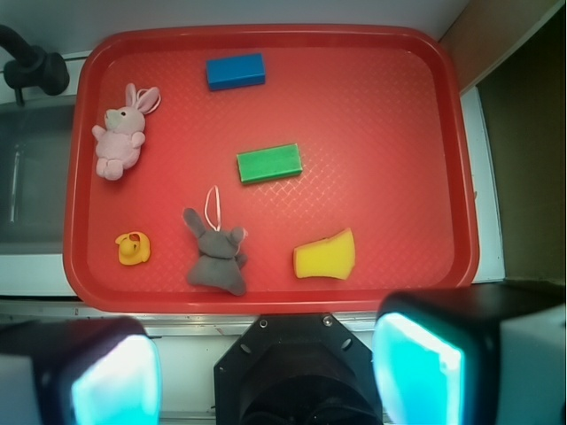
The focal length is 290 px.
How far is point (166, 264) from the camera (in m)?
0.282
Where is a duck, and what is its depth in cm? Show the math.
Pixel: (133, 249)
Opposite edges: (130, 231), (136, 264)
Size in pixels = sqrt((136 - 130)^2 + (264 - 231)^2) = 34 px
Actual size ≈ 3.1 cm
Depth = focal length * actual size / size in pixels = 290 * 3.1 / 34 = 26.4 cm
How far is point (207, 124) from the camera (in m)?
0.297
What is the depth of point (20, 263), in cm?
28.5
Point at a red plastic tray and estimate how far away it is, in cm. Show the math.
Pixel: (424, 134)
Opposite edges: (69, 170), (469, 170)
Size in pixels = 469 - 69 = 400 px
Actual size ≈ 40.2 cm
Depth = focal length * actual size / size in pixels = 290 * 40.2 / 400 = 29.1 cm
